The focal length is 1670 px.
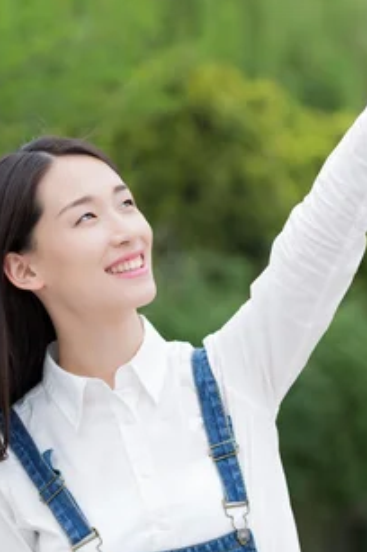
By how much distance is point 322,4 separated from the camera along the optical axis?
16237mm

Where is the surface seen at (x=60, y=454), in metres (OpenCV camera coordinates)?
(-0.15, 0.22, 2.07)

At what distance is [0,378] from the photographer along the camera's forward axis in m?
2.12

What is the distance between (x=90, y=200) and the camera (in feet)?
6.89

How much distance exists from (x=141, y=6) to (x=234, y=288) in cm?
188

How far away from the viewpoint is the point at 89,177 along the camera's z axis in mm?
2114

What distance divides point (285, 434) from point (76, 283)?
26.8 ft

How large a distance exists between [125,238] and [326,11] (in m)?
14.6

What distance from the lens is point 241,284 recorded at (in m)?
10.5

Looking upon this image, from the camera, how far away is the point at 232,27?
577 inches

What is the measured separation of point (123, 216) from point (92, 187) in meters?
0.05

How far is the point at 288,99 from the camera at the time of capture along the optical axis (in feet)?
51.0

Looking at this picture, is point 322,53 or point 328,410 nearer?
point 328,410

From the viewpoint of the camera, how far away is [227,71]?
11.6 metres

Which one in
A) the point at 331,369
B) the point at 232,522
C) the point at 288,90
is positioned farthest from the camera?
the point at 288,90

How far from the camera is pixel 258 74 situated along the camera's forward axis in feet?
51.0

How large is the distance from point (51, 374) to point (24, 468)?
0.15 metres

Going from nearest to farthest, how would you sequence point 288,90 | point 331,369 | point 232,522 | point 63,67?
point 232,522
point 63,67
point 331,369
point 288,90

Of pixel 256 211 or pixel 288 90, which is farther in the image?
pixel 288 90

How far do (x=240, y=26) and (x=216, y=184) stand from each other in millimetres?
4397

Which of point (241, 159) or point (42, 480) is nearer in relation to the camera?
point (42, 480)

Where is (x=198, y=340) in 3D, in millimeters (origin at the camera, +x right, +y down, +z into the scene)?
(84, 357, 9184)

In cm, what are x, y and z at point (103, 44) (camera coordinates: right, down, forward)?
(-45, -130, 940)
